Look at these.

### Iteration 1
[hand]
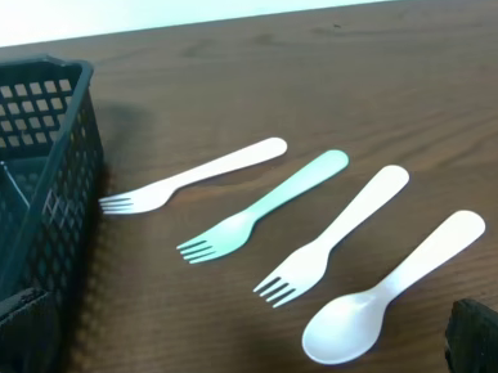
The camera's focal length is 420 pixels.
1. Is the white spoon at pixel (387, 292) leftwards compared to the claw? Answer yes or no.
no

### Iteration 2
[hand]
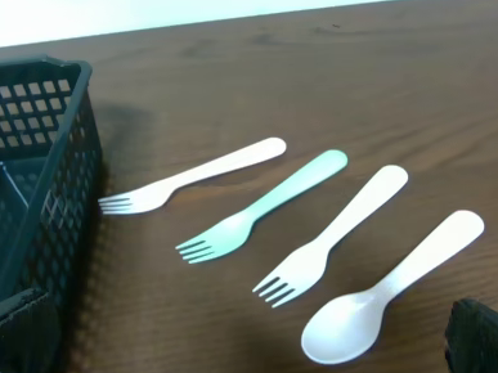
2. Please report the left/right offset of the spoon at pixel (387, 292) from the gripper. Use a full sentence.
The horizontal offset in the image from the tool tip to the spoon at pixel (387, 292) is 8.4 cm right.
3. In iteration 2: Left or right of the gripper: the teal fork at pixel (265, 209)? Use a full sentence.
With respect to the fingers, the teal fork at pixel (265, 209) is located on the right.
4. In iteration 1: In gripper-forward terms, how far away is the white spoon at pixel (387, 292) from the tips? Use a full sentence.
The white spoon at pixel (387, 292) lies ahead of the gripper tips, along the gripper axis, by 13.0 cm.
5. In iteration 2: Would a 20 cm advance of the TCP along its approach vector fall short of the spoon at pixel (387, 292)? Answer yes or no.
no
